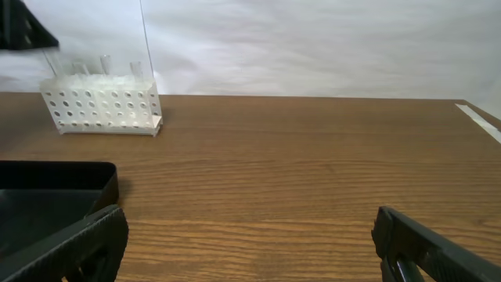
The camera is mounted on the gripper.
The forward distance from the fingertips along the tool axis to the tray at column 55, row 195 is 15.2 cm.
The lateral correction needed for the tray at column 55, row 195 is to the left.
The left/right gap between the gripper fingers and the rack at column 102, row 106 measures 27.7 cm to the left.
The along-axis distance from the fingertips to the rack at column 102, row 106 works out to 31.6 cm.
